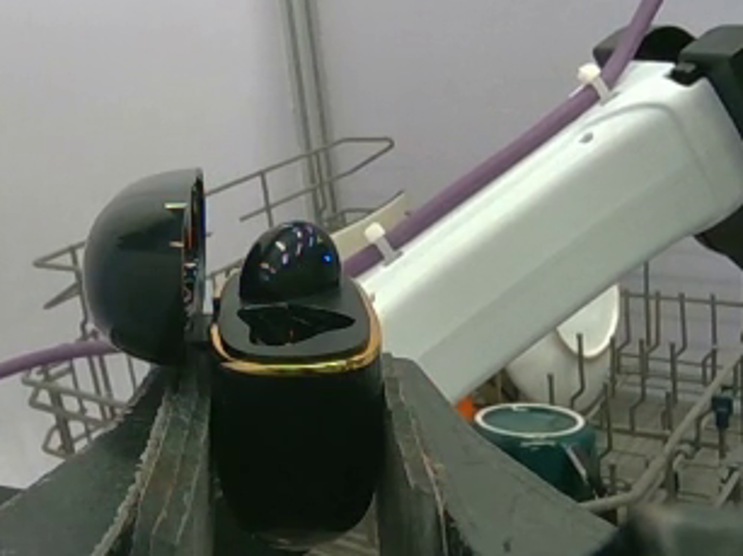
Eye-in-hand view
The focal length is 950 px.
**Question:** how long the black charging case is?
**Answer:** 45mm.

**Question:** Could a parallel gripper set to 50mm close around the black charging case? Return a boolean.
**Answer:** True

**Question:** What's the z-distance of the black charging case from the camera?
**Answer:** Roughly 124mm from the viewpoint.

